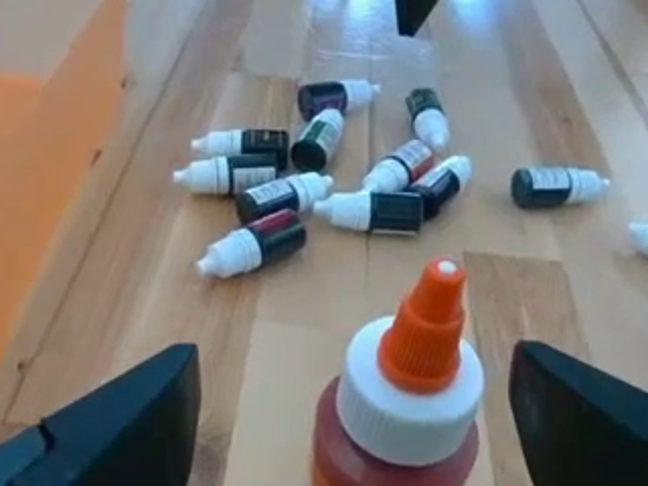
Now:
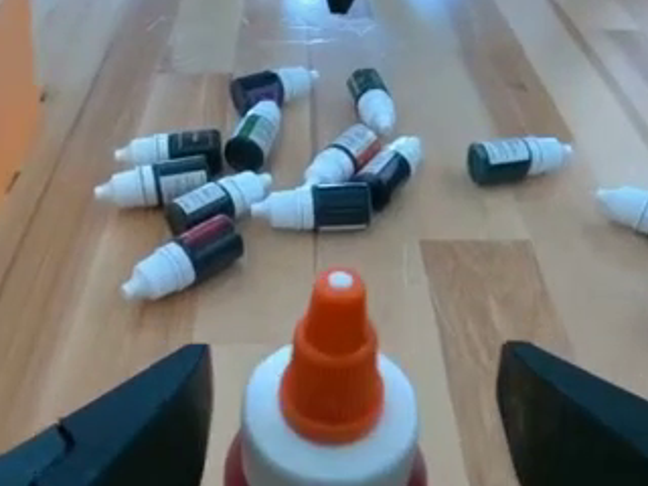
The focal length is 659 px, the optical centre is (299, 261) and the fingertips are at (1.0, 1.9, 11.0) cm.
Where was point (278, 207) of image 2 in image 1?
[339, 207]
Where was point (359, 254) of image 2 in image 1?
[406, 257]
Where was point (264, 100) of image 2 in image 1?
[329, 108]
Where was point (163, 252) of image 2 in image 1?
[235, 236]
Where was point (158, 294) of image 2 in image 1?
[228, 273]
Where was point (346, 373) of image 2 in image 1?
[439, 338]
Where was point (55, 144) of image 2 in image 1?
[134, 128]
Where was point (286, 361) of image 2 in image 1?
[388, 325]
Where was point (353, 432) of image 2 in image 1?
[434, 386]
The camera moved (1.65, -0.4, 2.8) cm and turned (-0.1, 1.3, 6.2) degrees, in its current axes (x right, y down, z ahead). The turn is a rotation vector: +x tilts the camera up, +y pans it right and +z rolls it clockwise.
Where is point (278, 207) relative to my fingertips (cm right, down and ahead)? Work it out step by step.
Match in image 1: (339, 207)
Lens distortion: small
With the camera's turn undone = (339, 207) rotated by (0.1, -1.3, -6.2) degrees = (318, 203)
Disparity in x = 318 - 278 = 40 px
Pixels from centre = 318 - 299 = 19 px
Depth = (focal length · move right - pixels from centre · move ahead) / disparity = (659 · 1.65 - 19 · 2.8) / 40 = (1087.35 - 53.2) / 40 = 1034.15 / 40 = 25.9 cm
Right of the camera = (x - centre x) · depth / focal length = (278 - 299) · 25.9 / 659 = -0.8 cm
Down from the camera = (y - centre y) · depth / focal length = (207 - 261) · 25.9 / 659 = -2.1 cm
Offset = (right, down, depth) - fingertips = (-0.8, -2.1, 25.9) - (1.0, 1.9, 11.0) = (-1.8, -4.0, 14.9) cm
Would the fingertips close on that exact spot? no
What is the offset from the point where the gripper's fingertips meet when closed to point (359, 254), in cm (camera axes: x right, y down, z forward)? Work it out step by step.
Match in image 1: (406, 257)
Lens distortion: small
With the camera's turn undone = (406, 257) rotated by (0.1, -1.3, -6.2) degrees = (390, 245)
Disparity in x = 390 - 359 = 31 px
Pixels from centre = 390 - 299 = 91 px
Depth = (focal length · move right - pixels from centre · move ahead) / disparity = (659 · 1.65 - 91 · 2.8) / 31 = (1087.35 - 254.8) / 31 = 832.55 / 31 = 26.9 cm
Right of the camera = (x - centre x) · depth / focal length = (359 - 299) · 26.9 / 659 = 2.4 cm
Down from the camera = (y - centre y) · depth / focal length = (254 - 261) · 26.9 / 659 = -0.3 cm
Offset = (right, down, depth) - fingertips = (2.4, -0.3, 26.9) - (1.0, 1.9, 11.0) = (1.4, -2.2, 15.9) cm
Would the fingertips close on that exact spot? no
